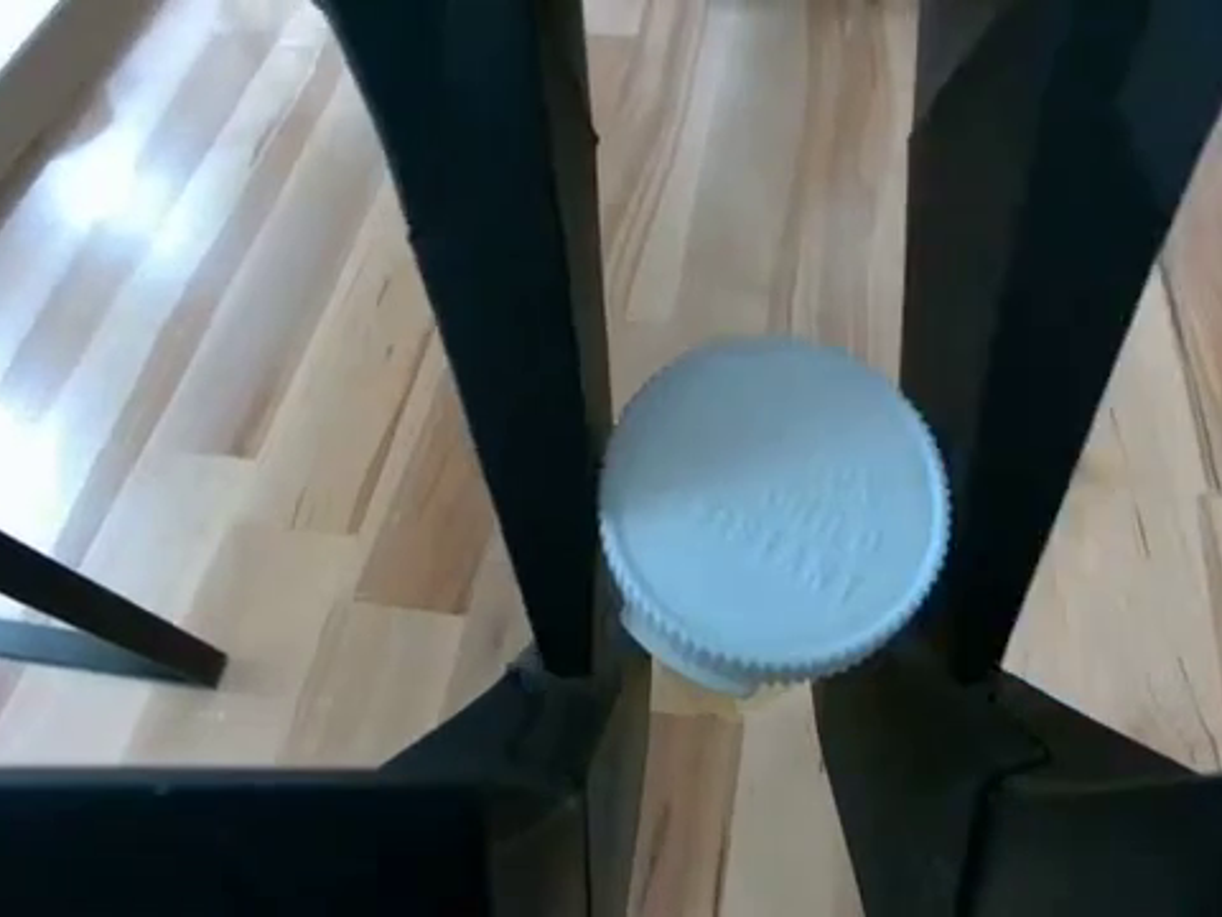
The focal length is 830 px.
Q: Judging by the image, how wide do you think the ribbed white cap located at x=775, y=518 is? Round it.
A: Close to 0.03 meters.
